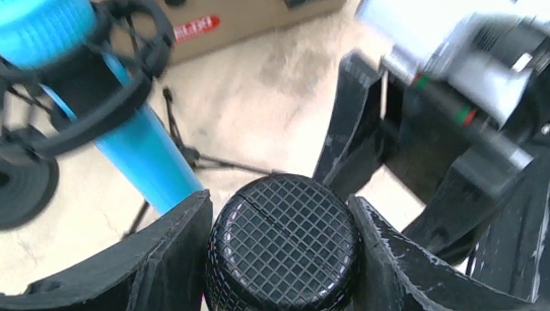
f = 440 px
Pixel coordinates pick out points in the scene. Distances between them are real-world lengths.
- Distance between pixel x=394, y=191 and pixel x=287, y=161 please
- It comes to 12.7cm.
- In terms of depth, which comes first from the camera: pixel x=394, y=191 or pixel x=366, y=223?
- Pixel x=366, y=223 is nearer the lens.
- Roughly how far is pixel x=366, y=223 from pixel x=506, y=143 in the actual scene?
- roughly 8.7cm
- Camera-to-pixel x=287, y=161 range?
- The depth is 51.3cm.
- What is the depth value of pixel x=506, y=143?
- I'd estimate 16.5cm.
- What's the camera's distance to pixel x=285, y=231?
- 10.5cm, roughly.
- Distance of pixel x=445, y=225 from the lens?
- 18.7cm from the camera.
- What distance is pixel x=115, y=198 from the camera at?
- 52.5cm or so.
